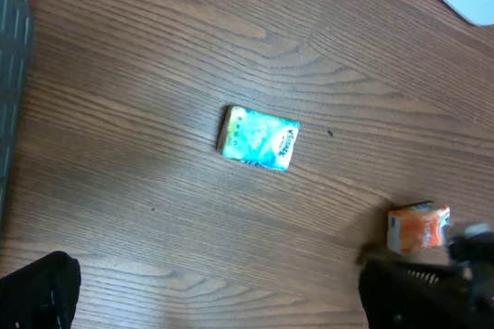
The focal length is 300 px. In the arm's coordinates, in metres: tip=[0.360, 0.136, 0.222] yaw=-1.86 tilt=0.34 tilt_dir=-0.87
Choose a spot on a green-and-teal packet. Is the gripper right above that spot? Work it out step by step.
Green-and-teal packet: pixel (257, 133)
Where the gripper would land: (174, 160)
Offset right in the image ≈ 0.081 m
Offset up in the image ≈ 0.030 m
Image right, in the arm's axes = (cos(yaw), sin(yaw)) = (cos(-1.86), sin(-1.86)) = (-0.285, -0.958)
Image up, in the arm's axes = (-sin(yaw), cos(yaw)) = (0.958, -0.285)
Move = offset right · image right + offset up · image up = 0.081 · (-0.285, -0.958) + 0.030 · (0.958, -0.285) = (0.006, -0.086) m
Goal = tip + move = (0.360, 0.136) + (0.006, -0.086) = (0.366, 0.050) m
Length of the move = √(0.006² + (-0.086)²) = 0.086 m
Lined up (within 0.02 m)? 0.086 ≥ 0.02, so no
